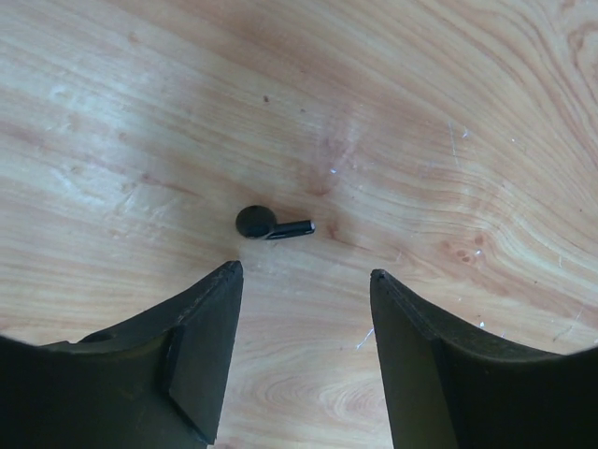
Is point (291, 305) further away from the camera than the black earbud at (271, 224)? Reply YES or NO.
YES
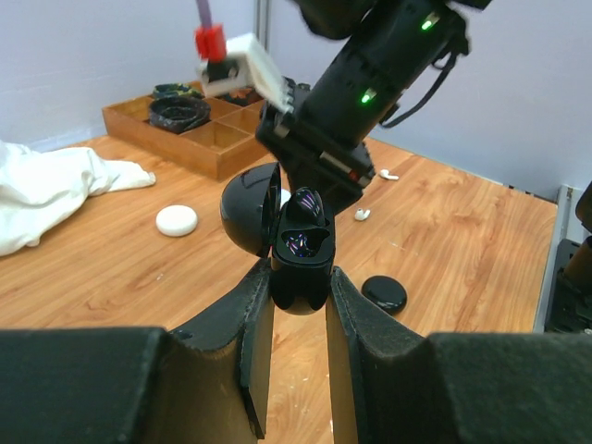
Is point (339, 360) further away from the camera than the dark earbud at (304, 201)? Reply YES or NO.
NO
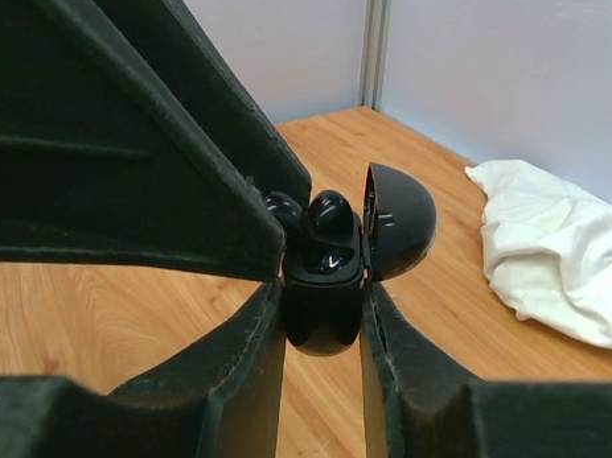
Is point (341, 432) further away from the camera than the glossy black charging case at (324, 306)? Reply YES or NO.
YES
